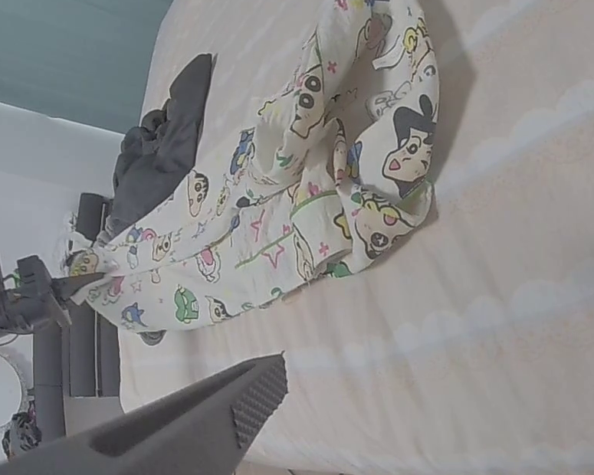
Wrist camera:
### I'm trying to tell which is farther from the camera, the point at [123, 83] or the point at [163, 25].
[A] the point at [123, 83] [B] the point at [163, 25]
A

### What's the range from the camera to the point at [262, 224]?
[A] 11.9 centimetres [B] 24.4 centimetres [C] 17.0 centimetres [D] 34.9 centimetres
D

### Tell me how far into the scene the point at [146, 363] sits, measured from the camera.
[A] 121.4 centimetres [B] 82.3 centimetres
B

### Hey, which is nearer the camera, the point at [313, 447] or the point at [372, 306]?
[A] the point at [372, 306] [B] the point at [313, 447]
A

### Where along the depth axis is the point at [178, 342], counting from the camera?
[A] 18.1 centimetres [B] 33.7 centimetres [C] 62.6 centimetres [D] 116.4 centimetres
C

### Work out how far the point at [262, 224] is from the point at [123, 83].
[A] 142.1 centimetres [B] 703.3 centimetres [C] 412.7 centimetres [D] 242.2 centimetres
D

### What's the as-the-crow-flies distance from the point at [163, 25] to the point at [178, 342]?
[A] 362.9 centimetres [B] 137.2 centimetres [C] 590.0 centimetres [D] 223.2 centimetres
B

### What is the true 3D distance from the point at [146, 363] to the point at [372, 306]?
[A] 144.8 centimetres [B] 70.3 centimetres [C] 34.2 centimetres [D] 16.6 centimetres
B

